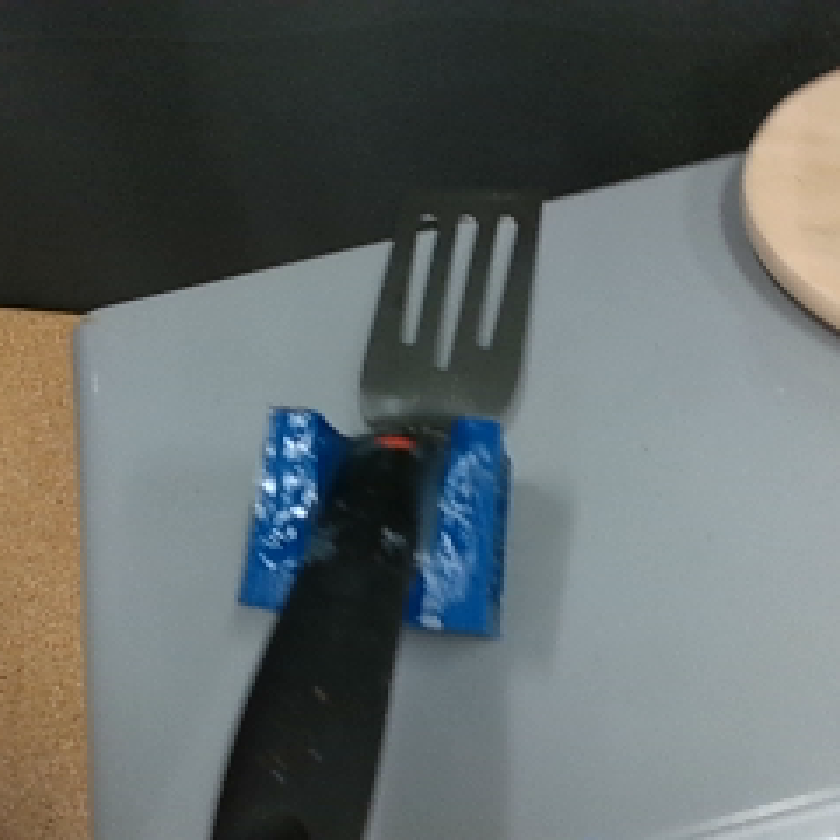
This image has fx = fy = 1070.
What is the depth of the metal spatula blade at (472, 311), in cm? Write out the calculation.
Physical span ~ 4.2 cm
Edge pixels: (378, 300), (528, 318)
Apparent span = sqrt((528 - 378)**2 + (318 - 300)**2) = 151 px
Distance from the camera = focal length * physical span / apparent span = 1070 * 4.2 / 151 = 29.8 cm
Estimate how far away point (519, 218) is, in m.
0.31
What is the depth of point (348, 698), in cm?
17.6
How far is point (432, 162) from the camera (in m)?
0.51
